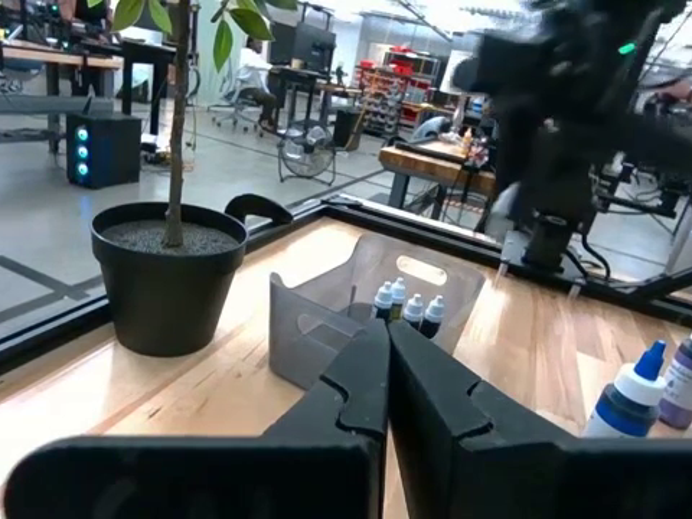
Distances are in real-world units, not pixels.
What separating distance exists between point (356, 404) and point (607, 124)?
31.0cm

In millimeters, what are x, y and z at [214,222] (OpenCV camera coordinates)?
(-121, -34, 429)

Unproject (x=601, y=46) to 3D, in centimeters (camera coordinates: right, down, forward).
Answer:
(16.5, -13.7, 29.9)

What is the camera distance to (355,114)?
4.279 metres

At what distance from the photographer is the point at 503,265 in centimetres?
70.5

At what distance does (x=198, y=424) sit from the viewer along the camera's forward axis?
1.056 ft

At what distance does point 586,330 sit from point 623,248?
2.881 meters

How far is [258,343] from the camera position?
422mm

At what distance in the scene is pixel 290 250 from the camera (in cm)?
64.0

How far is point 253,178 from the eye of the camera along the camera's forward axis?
11.351ft

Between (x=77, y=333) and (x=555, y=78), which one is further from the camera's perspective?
(x=77, y=333)

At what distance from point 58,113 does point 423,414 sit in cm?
353.2

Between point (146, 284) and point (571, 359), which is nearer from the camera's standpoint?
point (146, 284)

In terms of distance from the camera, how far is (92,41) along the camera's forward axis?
2886mm

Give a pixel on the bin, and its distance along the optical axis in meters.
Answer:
[319, 325], 0.350 meters

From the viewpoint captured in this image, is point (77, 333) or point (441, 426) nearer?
point (441, 426)

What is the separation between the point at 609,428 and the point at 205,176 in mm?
3249

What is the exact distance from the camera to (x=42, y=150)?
11.741 ft
